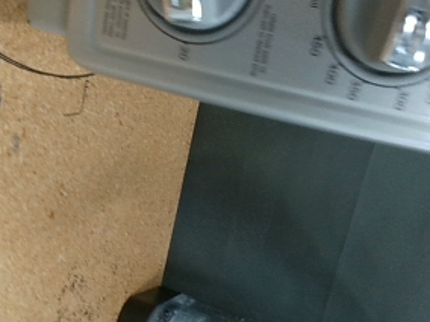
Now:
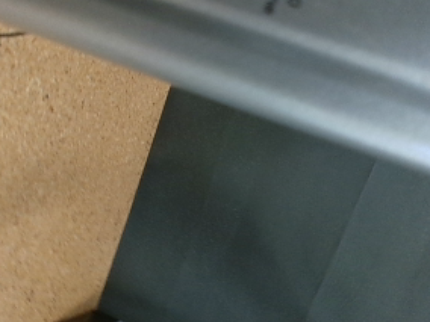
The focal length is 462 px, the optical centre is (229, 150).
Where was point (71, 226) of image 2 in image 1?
[138, 213]
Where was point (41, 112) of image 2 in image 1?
[114, 126]
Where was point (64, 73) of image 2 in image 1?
[127, 95]
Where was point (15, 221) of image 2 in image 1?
[103, 209]
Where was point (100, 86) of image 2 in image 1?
[151, 102]
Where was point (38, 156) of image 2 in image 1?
[114, 158]
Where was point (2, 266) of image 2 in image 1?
[95, 243]
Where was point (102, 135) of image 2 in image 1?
[154, 139]
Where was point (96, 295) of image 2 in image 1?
[159, 273]
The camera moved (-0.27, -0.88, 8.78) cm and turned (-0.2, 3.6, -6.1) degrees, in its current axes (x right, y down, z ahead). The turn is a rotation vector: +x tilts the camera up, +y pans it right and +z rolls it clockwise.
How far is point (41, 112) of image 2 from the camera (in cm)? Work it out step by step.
Match in image 1: (114, 126)
Lens distortion: small
Corrected for the turn = (114, 126) rotated by (0.2, -3.6, 6.1) degrees = (86, 110)
Disparity in x = 86 - 41 = 45 px
Pixels from centre = 86 - 229 = -143 px
Depth = (focal length · move right - pixels from centre · move ahead) / disparity = (462 · (-0.27) - (-143) · 8.78) / 45 = (-124.74 - (-1255.54)) / 45 = 1130.8 / 45 = 25.1 cm
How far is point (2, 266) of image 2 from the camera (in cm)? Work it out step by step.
Match in image 1: (95, 243)
Lens distortion: small
Corrected for the turn = (95, 243) rotated by (0.2, -3.6, 6.1) degrees = (54, 227)
Disparity in x = 54 - 2 = 52 px
Pixels from centre = 54 - 229 = -175 px
Depth = (focal length · move right - pixels from centre · move ahead) / disparity = (462 · (-0.27) - (-175) · 8.78) / 52 = (-124.74 - (-1536.5)) / 52 = 1411.76 / 52 = 27.1 cm
